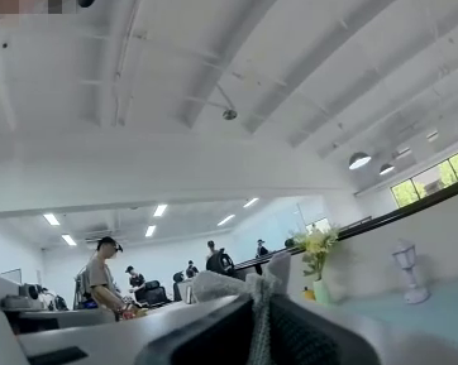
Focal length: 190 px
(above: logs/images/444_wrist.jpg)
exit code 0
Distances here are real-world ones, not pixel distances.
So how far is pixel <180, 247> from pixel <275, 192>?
11.2 feet.
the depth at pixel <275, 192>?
12.7 feet.
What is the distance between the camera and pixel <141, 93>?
8.4 feet.
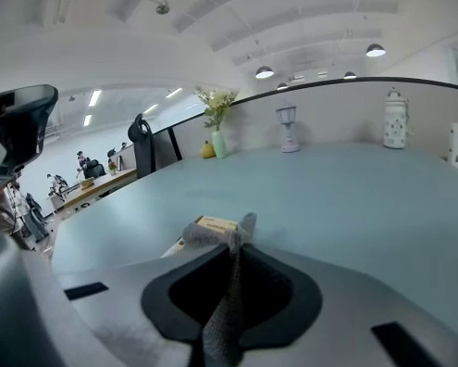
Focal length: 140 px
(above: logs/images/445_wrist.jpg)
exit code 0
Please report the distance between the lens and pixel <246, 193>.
0.9 feet.
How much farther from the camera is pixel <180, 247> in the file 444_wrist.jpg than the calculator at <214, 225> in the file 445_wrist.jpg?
17.4 feet.
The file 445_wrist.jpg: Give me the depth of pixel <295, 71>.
13.4 feet.
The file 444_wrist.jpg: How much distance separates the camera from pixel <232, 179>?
11.0 feet.
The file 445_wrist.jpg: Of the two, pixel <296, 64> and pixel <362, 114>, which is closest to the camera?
Pixel <362, 114>.
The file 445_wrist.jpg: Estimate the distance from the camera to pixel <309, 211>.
0.6 feet.
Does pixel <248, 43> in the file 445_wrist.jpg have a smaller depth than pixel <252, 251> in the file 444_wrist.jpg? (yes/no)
Yes.
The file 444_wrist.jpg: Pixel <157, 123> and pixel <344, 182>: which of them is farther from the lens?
Pixel <344, 182>.
